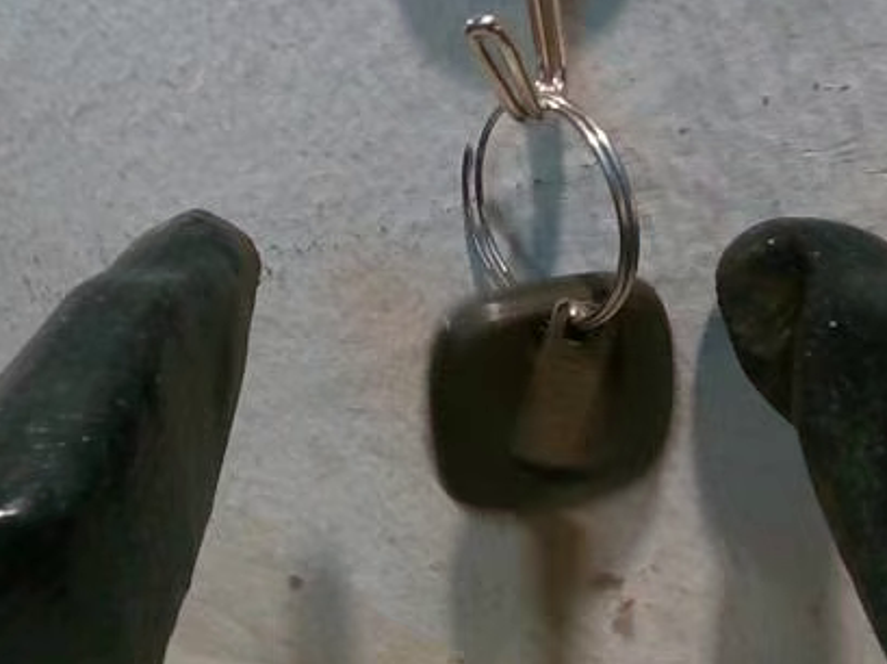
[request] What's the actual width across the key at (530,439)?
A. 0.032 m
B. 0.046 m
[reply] A. 0.032 m
